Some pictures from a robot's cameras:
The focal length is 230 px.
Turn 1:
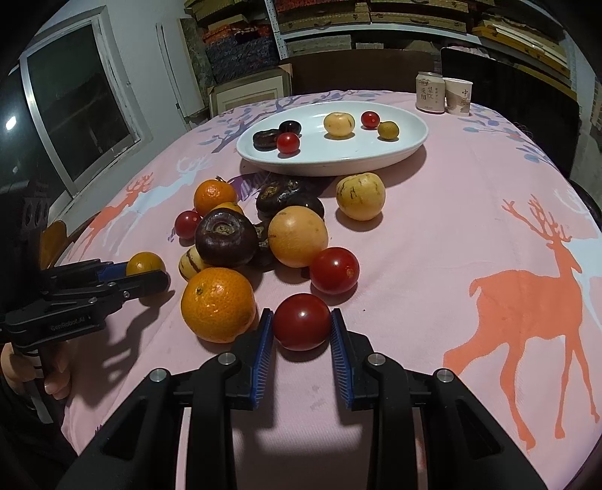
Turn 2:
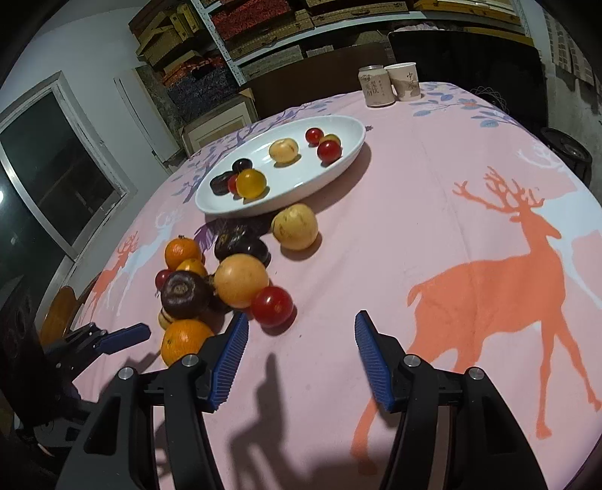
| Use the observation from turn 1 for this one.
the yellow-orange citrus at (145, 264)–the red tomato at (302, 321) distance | 139 millimeters |
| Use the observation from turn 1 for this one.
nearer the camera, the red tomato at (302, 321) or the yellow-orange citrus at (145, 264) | the red tomato |
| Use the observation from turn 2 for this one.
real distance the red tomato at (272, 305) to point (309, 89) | 1361 millimeters |
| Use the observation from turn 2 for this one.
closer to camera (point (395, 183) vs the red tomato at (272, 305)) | the red tomato at (272, 305) |
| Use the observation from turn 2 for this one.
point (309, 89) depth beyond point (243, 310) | 895 millimeters |
